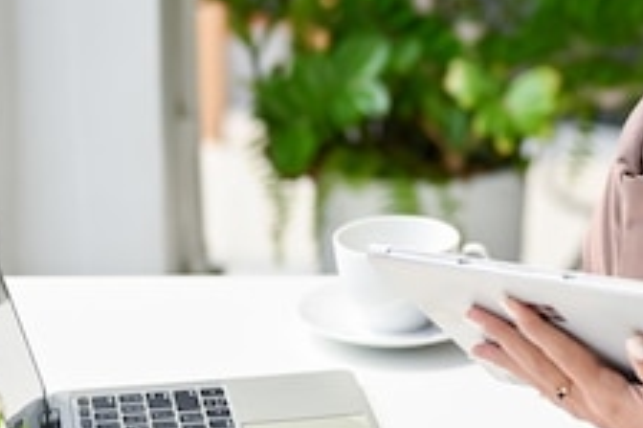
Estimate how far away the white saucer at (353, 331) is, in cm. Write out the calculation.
Opposite edges: (308, 290), (434, 346)
Real size ≈ 12.0 cm
Apparent size = √((434 − 308)² + (346 − 290)²) = 138 px
Focal length ≈ 2240 px
Depth = focal length × real size / apparent size = 2240 × 12.0 / 138 = 194.8 cm
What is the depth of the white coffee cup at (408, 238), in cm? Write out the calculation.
Opposite edges: (332, 250), (485, 250)
Real size ≈ 13.4 cm
Apparent size = 485 − 332 = 153 px
Depth = focal length × real size / apparent size = 2240 × 13.4 / 153 = 196.2 cm
